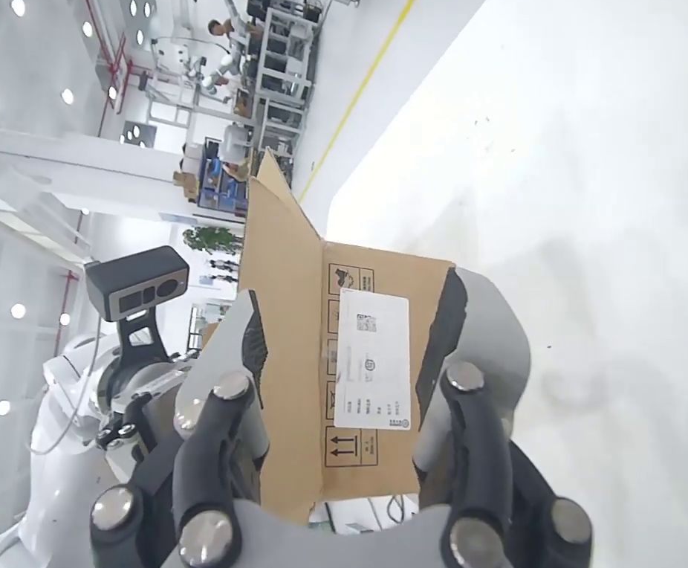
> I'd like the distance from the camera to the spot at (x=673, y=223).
Approximately 19.5 centimeters
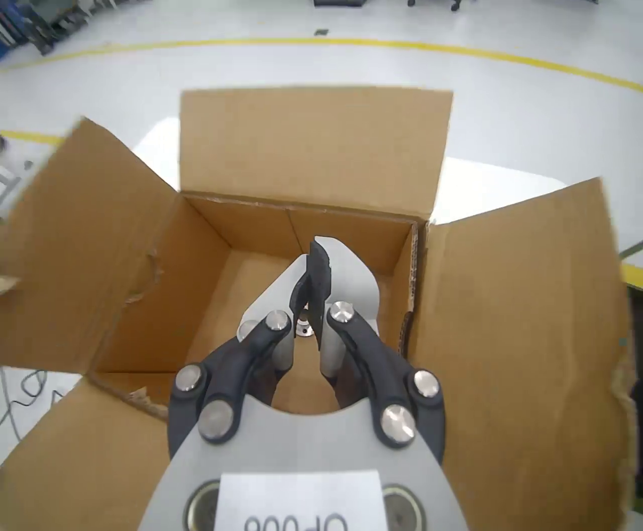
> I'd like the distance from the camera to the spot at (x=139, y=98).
Approximately 189.2 centimeters
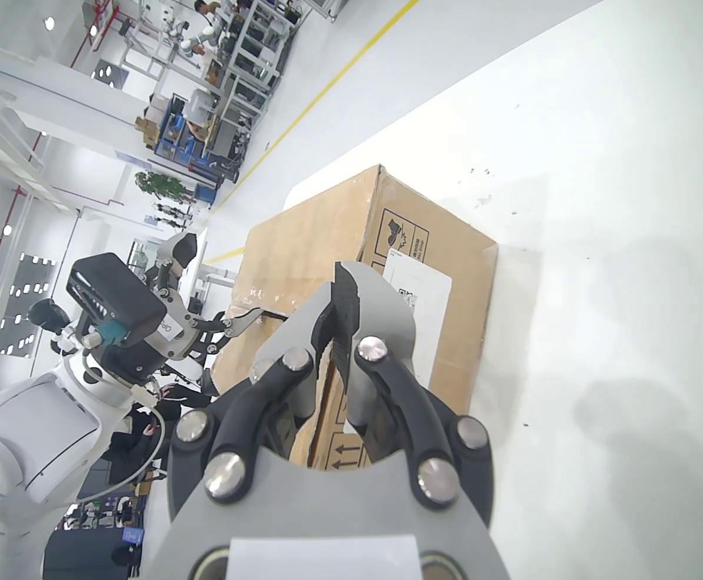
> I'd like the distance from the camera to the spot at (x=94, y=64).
Approximately 441.2 centimeters
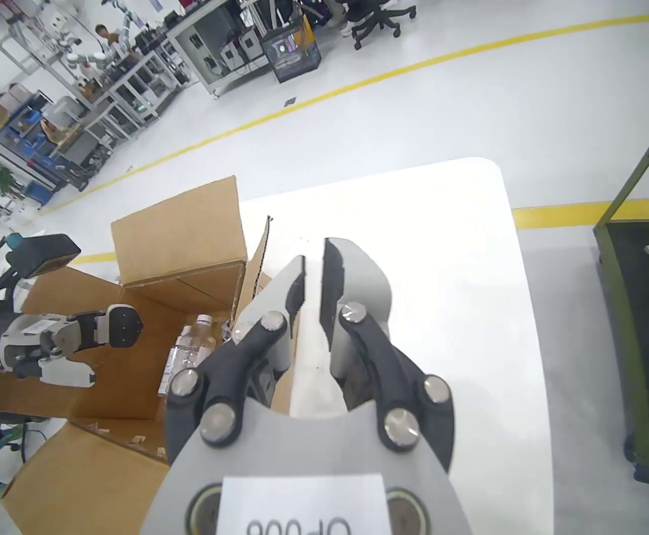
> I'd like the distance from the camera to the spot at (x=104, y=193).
Approximately 336.4 centimeters
